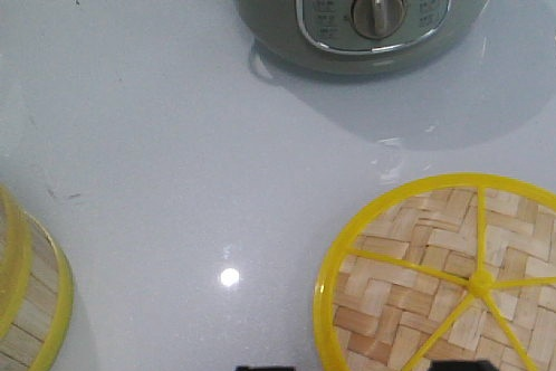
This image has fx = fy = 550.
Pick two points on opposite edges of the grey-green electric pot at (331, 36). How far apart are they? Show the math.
Real span ≈ 18.2 cm
Edges: (256, 36), (461, 36)
Span in pixels = 461 - 256 = 205 px
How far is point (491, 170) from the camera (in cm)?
45.1
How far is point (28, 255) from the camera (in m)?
0.369
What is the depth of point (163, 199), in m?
0.456
